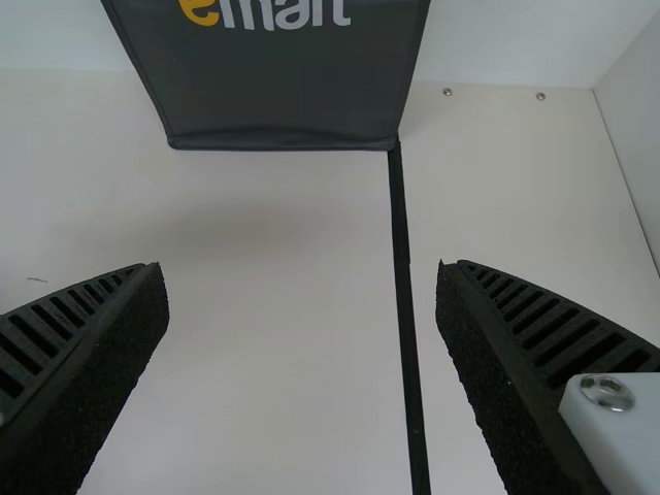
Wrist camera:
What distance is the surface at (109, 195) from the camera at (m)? 0.492
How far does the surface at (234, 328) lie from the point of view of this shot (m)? 0.431
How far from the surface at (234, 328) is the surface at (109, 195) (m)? 0.233
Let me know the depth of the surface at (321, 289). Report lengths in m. 0.454
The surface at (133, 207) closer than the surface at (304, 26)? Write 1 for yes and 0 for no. 0
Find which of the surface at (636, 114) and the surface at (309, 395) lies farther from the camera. surface at (636, 114)
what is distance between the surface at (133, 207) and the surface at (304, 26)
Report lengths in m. 0.291
